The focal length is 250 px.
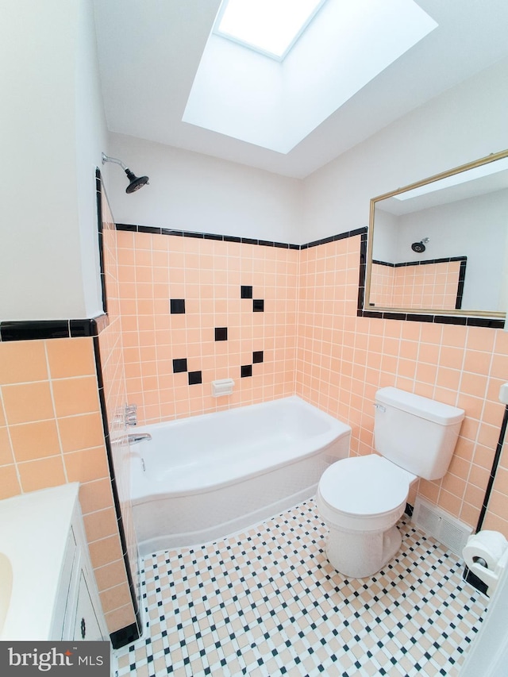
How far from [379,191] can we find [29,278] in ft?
5.92

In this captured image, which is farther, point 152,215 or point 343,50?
point 152,215

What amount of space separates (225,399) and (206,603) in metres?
1.19

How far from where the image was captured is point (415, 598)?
1.12 metres

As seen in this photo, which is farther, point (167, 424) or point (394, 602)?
point (167, 424)

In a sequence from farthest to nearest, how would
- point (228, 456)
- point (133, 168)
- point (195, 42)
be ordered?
point (228, 456) → point (133, 168) → point (195, 42)

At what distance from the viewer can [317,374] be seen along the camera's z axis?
2.11 metres

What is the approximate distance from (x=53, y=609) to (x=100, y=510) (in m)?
0.36

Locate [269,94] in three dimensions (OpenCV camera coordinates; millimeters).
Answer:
(95, -1496, 1518)

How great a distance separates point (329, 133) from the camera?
149 centimetres

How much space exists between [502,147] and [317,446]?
1.77 meters

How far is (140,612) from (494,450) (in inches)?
67.0

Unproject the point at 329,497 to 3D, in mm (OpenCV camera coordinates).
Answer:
(354, 741, 1153)

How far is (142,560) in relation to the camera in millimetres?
1279

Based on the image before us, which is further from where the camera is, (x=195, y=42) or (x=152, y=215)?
(x=152, y=215)

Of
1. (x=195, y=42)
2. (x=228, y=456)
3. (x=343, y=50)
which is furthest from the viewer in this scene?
(x=228, y=456)

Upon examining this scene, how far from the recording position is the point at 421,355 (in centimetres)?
139

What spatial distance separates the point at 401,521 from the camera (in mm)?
1506

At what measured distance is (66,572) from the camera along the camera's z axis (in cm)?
58

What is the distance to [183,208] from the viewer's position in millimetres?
1747

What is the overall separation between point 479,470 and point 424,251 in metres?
1.14

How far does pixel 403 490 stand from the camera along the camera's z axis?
119 cm

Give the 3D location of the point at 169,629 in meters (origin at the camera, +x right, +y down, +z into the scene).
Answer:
(-0.34, 1.19, 1.01)
